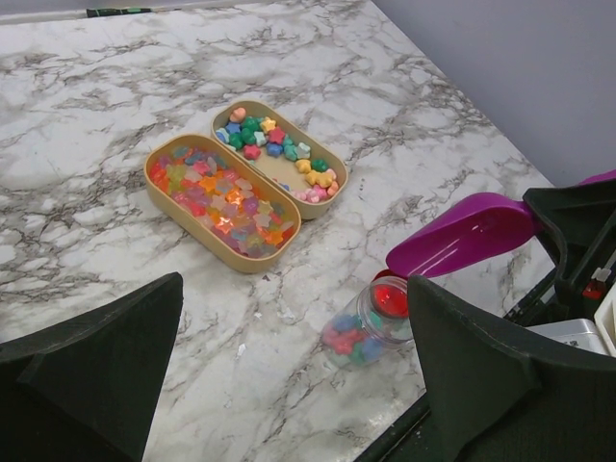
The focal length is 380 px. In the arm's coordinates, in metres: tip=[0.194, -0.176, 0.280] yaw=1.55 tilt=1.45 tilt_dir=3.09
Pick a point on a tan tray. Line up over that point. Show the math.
Tan tray: at (236, 260)
Going straight down, the gripper lands at: (225, 397)
Error right in the image ≈ -0.008 m (as if seen from straight overhead; perspective puts the point's pixel right of the landing spot)
Error up in the image ≈ 0.134 m
Image right, in the arm's axes = (cos(yaw), sin(yaw)) = (cos(1.55), sin(1.55)) = (0.021, 1.000)
Image up, in the arm's axes = (-sin(yaw), cos(yaw)) = (-1.000, 0.021)
Move = error right · image right + error up · image up = -0.008 · (0.021, 1.000) + 0.134 · (-1.000, 0.021) = (-0.134, -0.005) m
New position = tip + move = (0.194, -0.176) + (-0.134, -0.005) = (0.060, -0.181) m
Distance to move = √((-0.134)² + (-0.005)²) = 0.134 m
Lined up before the move (within 0.02 m)? 0.134 ≥ 0.02, so no
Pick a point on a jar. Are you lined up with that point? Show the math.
Jar: at (371, 327)
Going straight down, the gripper lands at: (225, 397)
Error right in the image ≈ 0.109 m
Error up in the image ≈ 0.044 m
Image right, in the arm's axes = (cos(yaw), sin(yaw)) = (cos(1.55), sin(1.55)) = (0.021, 1.000)
Image up, in the arm's axes = (-sin(yaw), cos(yaw)) = (-1.000, 0.021)
Move = error right · image right + error up · image up = 0.109 · (0.021, 1.000) + 0.044 · (-1.000, 0.021) = (-0.042, 0.110) m
New position = tip + move = (0.194, -0.176) + (-0.042, 0.110) = (0.152, -0.066) m
Distance to move = √((-0.042)² + 0.110²) = 0.118 m
Lined up (within 0.02 m)? 0.118 ≥ 0.02, so no
